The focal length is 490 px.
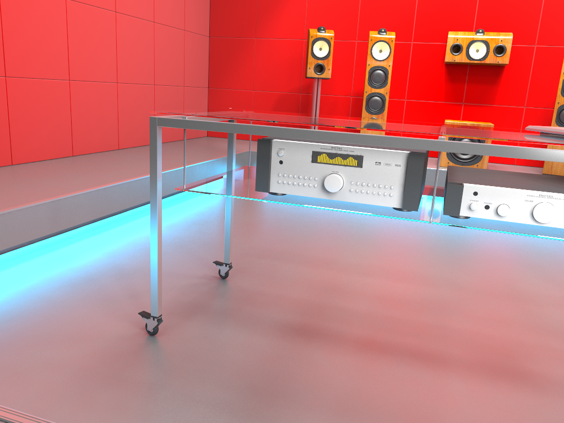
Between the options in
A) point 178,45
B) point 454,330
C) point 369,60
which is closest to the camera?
point 454,330

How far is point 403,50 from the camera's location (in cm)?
438

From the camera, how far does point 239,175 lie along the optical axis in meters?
1.64

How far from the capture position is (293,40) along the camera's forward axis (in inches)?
184

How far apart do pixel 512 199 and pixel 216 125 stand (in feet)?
2.47

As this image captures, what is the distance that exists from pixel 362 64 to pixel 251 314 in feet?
11.2

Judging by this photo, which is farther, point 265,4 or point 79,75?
point 265,4

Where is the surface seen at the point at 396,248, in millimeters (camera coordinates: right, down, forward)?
(600, 192, 2565)

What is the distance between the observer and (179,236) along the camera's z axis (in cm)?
254

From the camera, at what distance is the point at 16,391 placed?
1219 mm

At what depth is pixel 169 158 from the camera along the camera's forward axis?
348cm

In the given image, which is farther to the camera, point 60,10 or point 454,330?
point 60,10

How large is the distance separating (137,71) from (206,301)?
8.82 feet

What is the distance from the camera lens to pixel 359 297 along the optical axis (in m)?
1.91

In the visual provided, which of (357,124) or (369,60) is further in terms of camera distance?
(369,60)

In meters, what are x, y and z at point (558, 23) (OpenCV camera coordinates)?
(2.25, -1.53, 3.97)

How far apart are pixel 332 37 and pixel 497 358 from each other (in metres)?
3.18

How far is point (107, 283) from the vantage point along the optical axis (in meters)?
1.90

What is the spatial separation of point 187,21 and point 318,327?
3.71 metres

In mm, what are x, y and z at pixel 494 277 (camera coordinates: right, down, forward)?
(967, 299, 2219)

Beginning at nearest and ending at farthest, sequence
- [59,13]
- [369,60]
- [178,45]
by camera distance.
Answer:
[59,13] → [369,60] → [178,45]

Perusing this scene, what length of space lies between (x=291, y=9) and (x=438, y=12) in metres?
1.34

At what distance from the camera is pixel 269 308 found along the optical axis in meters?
1.77
